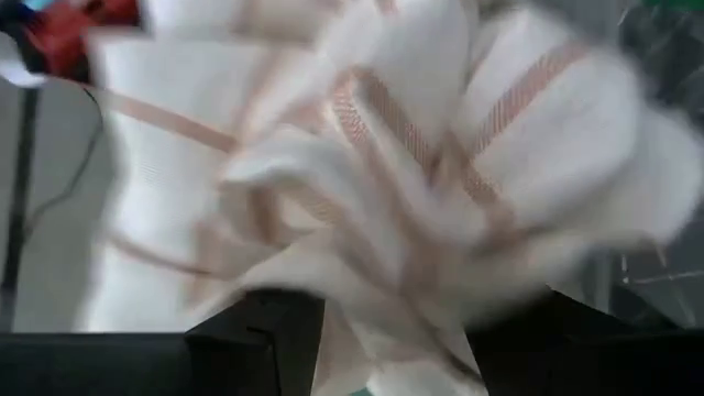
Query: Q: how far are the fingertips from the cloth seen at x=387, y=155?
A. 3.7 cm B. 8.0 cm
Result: A.
